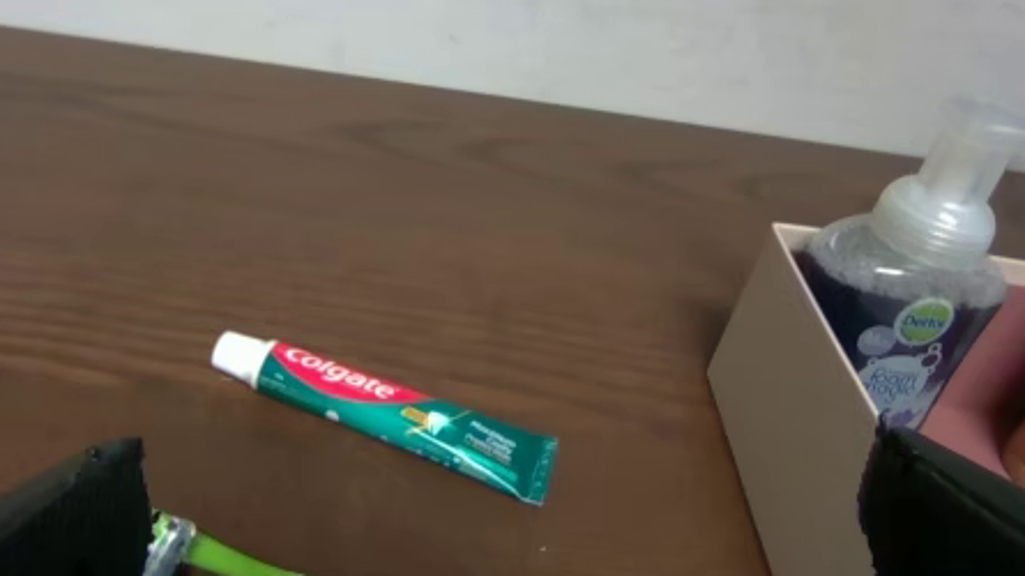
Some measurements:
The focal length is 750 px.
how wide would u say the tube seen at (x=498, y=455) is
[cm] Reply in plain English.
In reality, the tube seen at (x=498, y=455) is 2.2 cm wide.
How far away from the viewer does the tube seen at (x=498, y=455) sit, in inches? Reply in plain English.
From the lens, the tube seen at (x=498, y=455) is about 11.7 in away.
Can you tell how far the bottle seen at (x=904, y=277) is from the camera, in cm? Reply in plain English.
The bottle seen at (x=904, y=277) sits 28.4 cm from the camera.
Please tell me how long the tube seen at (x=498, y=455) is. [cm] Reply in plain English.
From one end to the other, the tube seen at (x=498, y=455) is roughly 14.6 cm.
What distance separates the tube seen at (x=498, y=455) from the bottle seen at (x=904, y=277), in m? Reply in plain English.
Measured point to point, the tube seen at (x=498, y=455) and the bottle seen at (x=904, y=277) are 0.171 m apart.
